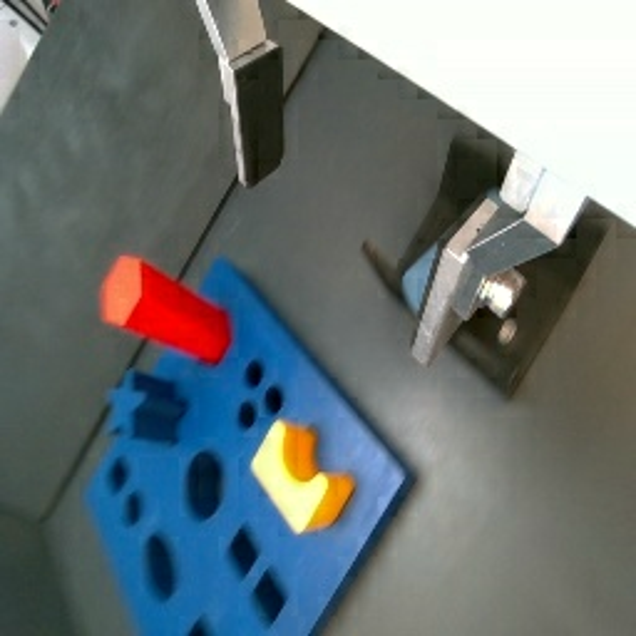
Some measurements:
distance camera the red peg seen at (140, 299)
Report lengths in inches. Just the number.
10.3

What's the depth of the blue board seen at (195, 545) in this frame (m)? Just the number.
0.321

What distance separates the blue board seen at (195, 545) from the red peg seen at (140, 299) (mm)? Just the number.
163

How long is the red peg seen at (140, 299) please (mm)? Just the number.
105

